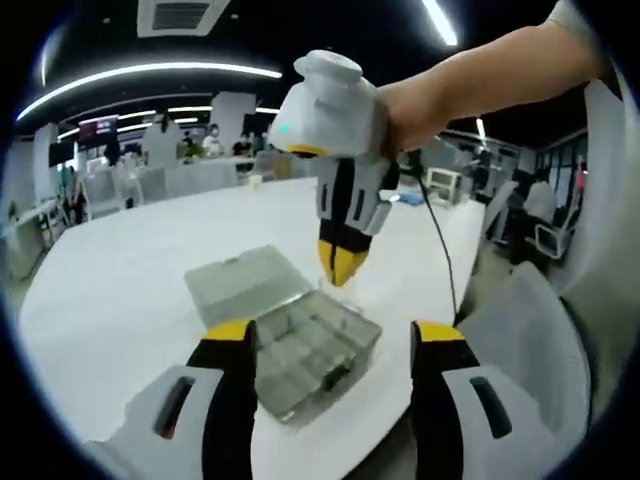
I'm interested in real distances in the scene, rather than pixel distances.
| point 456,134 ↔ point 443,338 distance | 570.3 centimeters |
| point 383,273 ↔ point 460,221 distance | 67.2 centimeters |
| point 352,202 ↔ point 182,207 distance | 88.4 centimeters |
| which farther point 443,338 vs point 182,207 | point 182,207 |
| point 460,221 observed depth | 86.3 centimeters |
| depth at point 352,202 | 17.9 centimeters |
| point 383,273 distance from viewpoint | 44.0 centimeters |
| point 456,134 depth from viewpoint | 416.4 centimeters |
